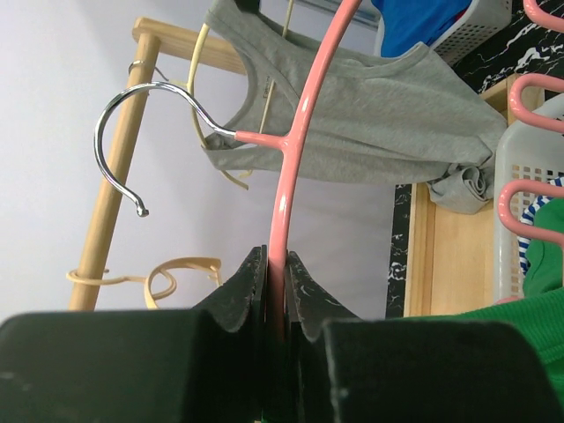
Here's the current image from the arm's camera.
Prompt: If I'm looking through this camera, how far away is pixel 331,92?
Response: 0.464 m

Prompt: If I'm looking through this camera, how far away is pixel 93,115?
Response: 0.696 m

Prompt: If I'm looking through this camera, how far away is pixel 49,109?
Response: 0.676 m

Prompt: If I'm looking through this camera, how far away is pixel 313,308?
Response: 0.084 m

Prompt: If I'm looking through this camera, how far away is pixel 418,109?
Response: 0.469 m

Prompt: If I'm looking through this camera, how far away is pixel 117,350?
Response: 0.032 m

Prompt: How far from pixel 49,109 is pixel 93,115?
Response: 0.080 m

